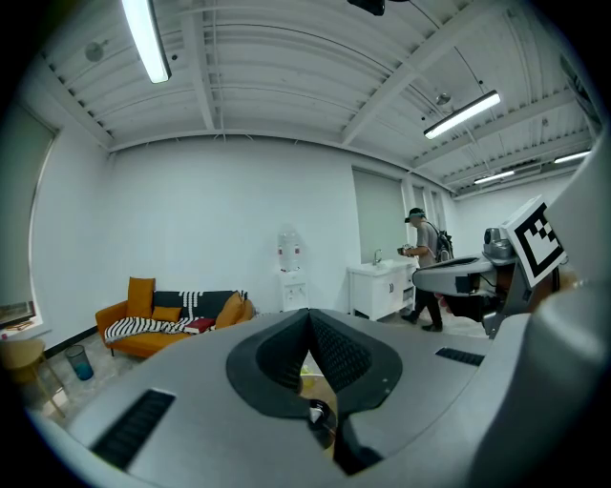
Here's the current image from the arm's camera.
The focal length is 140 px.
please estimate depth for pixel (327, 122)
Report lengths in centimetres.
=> It's roughly 176.9 centimetres from the lens.
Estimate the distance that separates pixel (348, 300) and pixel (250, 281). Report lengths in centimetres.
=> I get 143.3 centimetres.
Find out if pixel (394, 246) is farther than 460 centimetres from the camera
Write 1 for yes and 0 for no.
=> 0
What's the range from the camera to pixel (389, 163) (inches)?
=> Depth: 103.2 inches.
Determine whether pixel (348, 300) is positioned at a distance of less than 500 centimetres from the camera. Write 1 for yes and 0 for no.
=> 1
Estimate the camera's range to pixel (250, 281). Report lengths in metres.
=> Its depth is about 1.650 metres.
